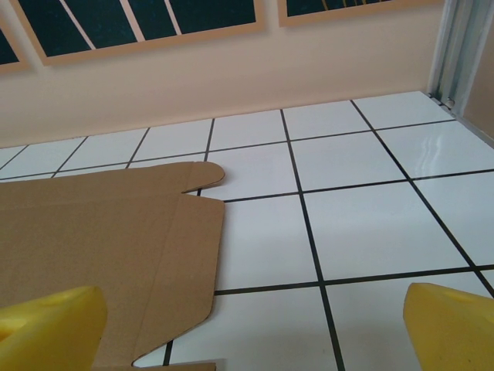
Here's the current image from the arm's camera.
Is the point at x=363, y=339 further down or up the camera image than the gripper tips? The point at x=363, y=339 is further down in the camera image.
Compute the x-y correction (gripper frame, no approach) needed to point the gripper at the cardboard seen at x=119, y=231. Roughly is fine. Move 12 centimeters to the left and 9 centimeters down.
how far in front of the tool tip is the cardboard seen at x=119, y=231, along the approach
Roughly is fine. 16 centimeters along the approach axis.
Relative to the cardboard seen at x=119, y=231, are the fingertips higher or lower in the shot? In the shot, the fingertips appear lower than the cardboard seen at x=119, y=231.
